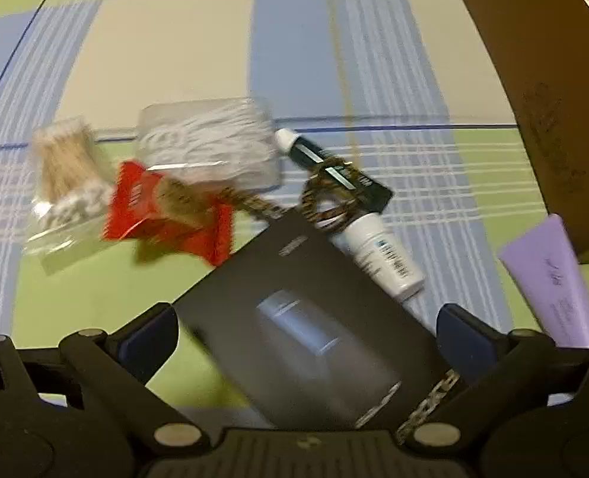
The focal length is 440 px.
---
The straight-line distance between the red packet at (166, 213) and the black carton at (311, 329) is 95 mm.
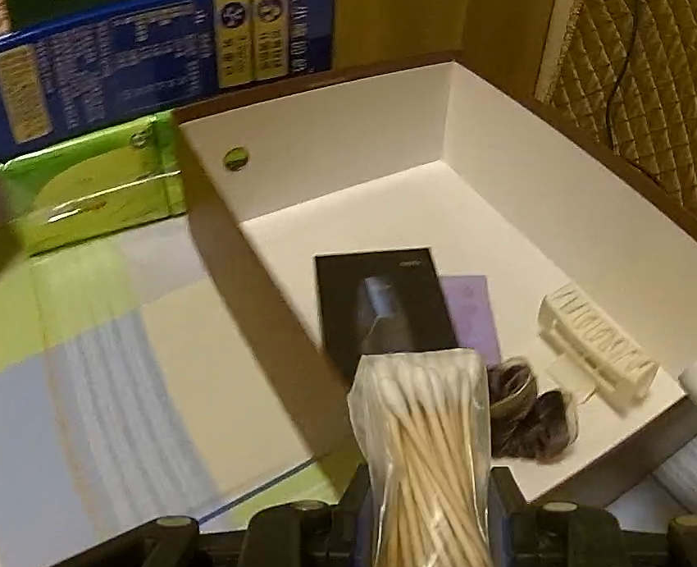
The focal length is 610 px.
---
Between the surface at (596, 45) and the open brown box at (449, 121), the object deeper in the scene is the surface at (596, 45).
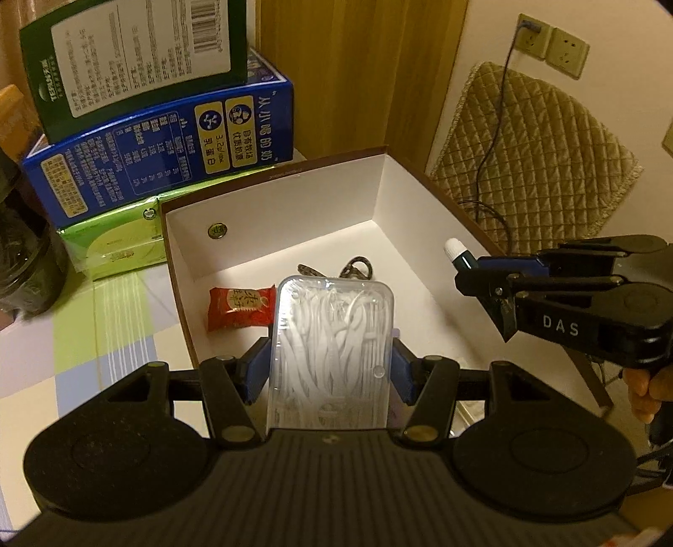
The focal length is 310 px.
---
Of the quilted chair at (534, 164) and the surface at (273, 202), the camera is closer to the surface at (273, 202).
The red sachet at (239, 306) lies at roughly 285 mm from the camera.
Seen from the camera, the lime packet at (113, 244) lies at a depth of 285 mm.
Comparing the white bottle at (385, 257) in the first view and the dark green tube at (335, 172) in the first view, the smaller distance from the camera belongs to the white bottle.
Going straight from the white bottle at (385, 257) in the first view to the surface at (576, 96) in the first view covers 161 mm.
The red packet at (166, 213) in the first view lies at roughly 219 mm from the camera.
